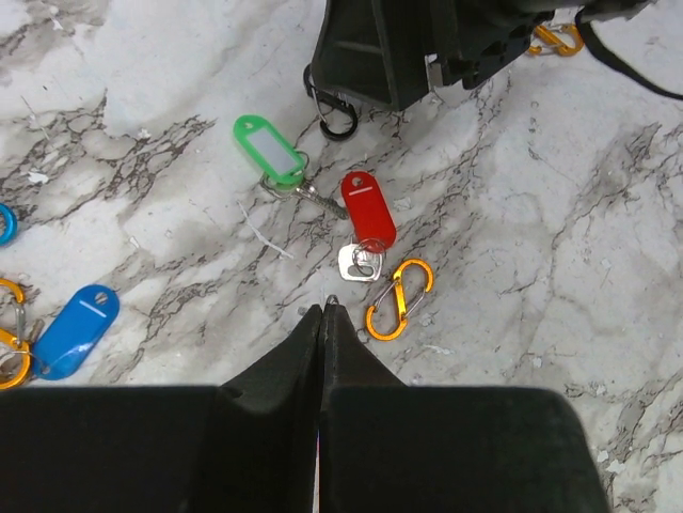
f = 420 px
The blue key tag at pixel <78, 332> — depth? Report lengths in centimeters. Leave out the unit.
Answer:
19.9
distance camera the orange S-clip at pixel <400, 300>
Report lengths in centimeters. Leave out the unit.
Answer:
23.3
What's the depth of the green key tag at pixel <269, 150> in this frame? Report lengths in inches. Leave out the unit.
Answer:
9.0
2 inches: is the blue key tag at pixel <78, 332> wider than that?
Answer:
nope
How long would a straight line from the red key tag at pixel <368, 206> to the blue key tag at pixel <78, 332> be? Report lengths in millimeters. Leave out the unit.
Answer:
160
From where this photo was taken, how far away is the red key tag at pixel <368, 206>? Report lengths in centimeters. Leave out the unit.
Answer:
23.7
